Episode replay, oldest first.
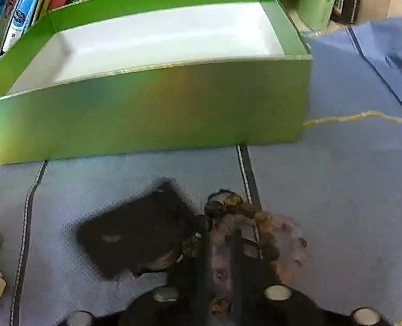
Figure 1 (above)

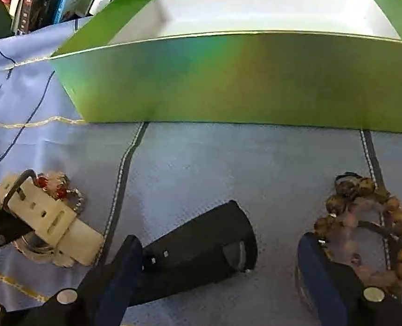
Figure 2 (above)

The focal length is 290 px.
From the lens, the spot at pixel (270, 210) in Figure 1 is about seventeen centimetres away.
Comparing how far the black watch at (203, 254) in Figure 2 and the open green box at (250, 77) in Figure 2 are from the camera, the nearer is the black watch.
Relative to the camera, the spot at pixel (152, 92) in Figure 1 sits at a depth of seventeen centimetres.
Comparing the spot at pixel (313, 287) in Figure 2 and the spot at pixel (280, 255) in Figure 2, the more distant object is the spot at pixel (280, 255) in Figure 2.
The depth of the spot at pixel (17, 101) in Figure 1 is seventeen centimetres.
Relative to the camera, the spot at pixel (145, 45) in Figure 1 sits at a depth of thirty-three centimetres.
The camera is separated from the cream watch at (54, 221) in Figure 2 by thirteen centimetres.
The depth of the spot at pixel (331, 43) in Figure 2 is thirteen centimetres.
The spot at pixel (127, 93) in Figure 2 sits twenty centimetres from the camera.
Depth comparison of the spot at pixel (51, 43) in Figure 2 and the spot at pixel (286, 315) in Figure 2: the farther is the spot at pixel (51, 43) in Figure 2.
